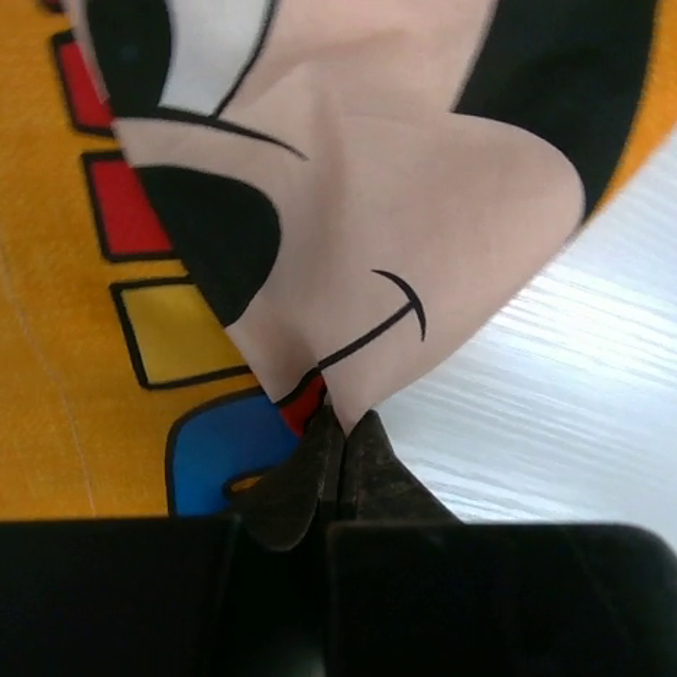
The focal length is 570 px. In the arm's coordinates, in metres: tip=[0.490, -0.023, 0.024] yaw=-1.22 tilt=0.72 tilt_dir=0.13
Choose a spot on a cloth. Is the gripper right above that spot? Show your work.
Cloth: pixel (73, 365)
Going straight down, the gripper lands at: (352, 417)
Error right in the image: about -0.066 m
Error up in the image: about 0.019 m
Image right, in the arm's axes = (cos(yaw), sin(yaw)) = (cos(-1.22), sin(-1.22)) = (0.344, -0.939)
Image up, in the arm's axes = (-sin(yaw), cos(yaw)) = (0.939, 0.344)
Move = error right * image right + error up * image up = -0.066 * (0.344, -0.939) + 0.019 * (0.939, 0.344) = (-0.005, 0.069) m
New position = tip + move = (0.490, -0.023) + (-0.005, 0.069) = (0.485, 0.046) m
Distance to move = sqrt((-0.005)^2 + 0.069^2) = 0.069 m
Lined up (within 0.02 m)? 0.069 >= 0.02, so no
